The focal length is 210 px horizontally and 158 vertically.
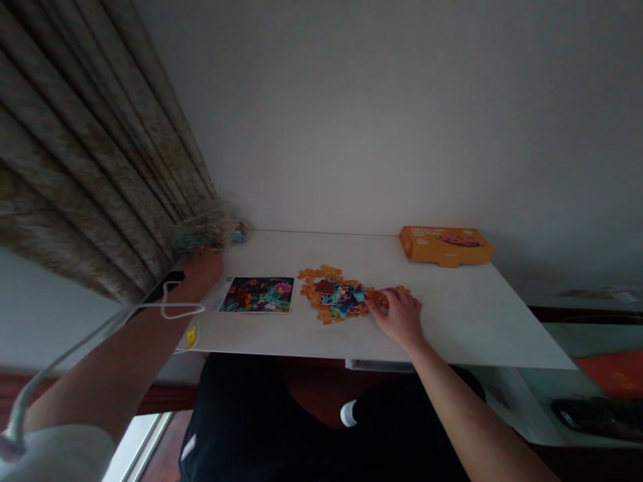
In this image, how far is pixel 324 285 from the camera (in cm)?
50.4

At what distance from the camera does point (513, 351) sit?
0.408 m

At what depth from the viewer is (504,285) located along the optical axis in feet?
1.754

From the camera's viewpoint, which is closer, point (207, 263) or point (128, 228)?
point (128, 228)

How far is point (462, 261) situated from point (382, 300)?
298 millimetres

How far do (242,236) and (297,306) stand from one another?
34.3cm

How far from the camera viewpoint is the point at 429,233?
2.054ft

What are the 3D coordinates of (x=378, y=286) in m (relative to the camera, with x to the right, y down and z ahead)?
(0.142, 0.150, 0.513)

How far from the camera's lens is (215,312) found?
46.7cm

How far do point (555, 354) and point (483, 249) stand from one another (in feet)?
1.072

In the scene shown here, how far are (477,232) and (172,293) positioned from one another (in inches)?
32.19

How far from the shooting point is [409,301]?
1.455ft

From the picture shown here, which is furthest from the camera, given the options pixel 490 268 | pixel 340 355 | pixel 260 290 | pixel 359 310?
pixel 490 268

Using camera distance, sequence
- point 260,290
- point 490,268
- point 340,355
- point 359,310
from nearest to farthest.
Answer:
point 340,355 → point 359,310 → point 260,290 → point 490,268

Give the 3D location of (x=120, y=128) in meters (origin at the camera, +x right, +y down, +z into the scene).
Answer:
(-0.350, -0.261, 0.374)

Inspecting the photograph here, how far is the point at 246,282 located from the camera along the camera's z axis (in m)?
0.536

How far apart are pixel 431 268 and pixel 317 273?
1.047 ft

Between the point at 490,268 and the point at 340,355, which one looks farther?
the point at 490,268

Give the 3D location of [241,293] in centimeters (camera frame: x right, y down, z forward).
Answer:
(-19.2, 16.9, 50.5)

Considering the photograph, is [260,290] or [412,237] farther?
[412,237]

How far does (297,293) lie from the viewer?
50.1 cm

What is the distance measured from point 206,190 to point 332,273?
0.455m

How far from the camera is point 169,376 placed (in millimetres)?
475
